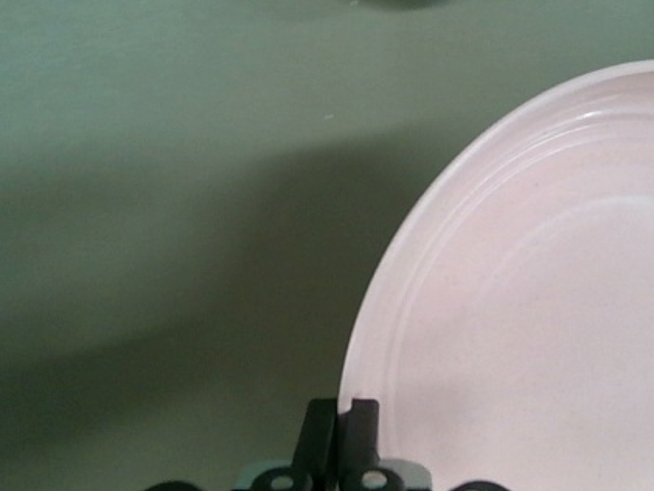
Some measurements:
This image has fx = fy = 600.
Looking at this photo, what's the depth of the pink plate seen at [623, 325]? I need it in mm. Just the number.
184
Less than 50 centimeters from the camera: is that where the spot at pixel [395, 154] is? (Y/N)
Y
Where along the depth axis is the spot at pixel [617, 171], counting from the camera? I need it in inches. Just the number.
6.7
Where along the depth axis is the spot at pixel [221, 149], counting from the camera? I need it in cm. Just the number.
29.8
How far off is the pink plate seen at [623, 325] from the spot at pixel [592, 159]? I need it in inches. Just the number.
2.2
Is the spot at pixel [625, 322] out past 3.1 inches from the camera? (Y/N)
Y
